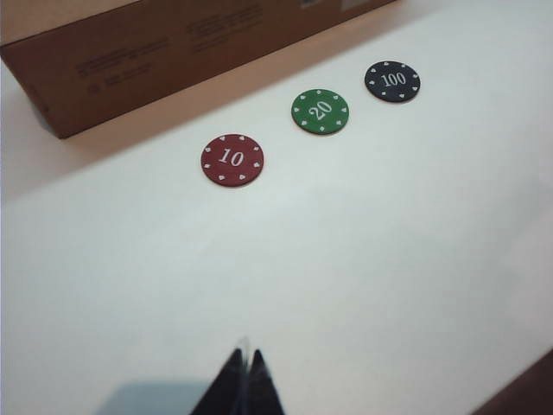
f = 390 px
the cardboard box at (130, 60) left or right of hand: left
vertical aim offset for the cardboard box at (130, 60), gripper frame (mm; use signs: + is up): 43
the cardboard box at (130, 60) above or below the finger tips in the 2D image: above
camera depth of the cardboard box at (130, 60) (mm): 231
